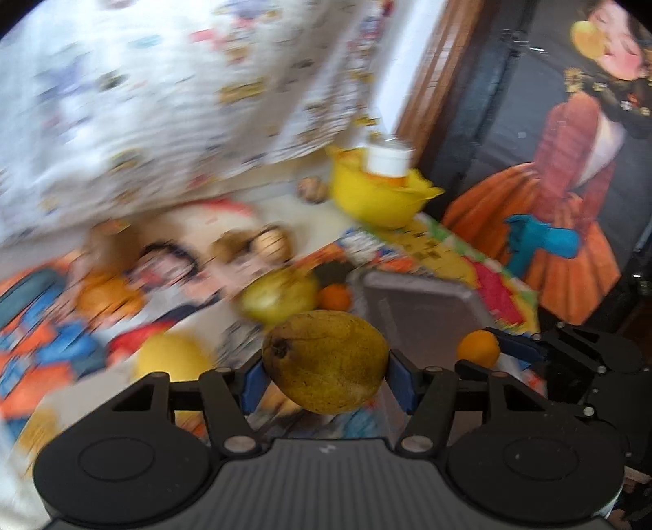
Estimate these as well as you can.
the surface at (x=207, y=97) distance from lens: 8.8 inches
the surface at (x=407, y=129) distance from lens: 22.9 inches
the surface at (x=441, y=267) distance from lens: 20.2 inches
